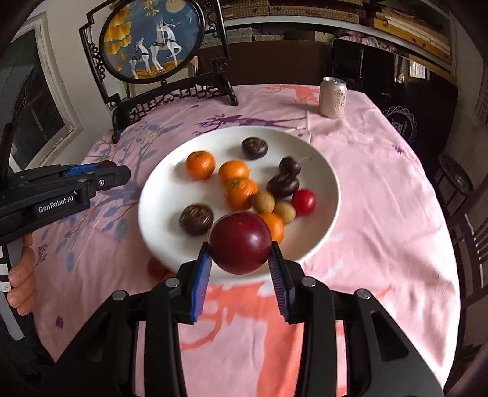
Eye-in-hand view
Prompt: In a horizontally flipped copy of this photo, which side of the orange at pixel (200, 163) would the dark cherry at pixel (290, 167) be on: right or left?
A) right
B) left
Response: B

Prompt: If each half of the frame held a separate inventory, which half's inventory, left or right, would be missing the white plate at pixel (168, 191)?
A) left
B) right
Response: B

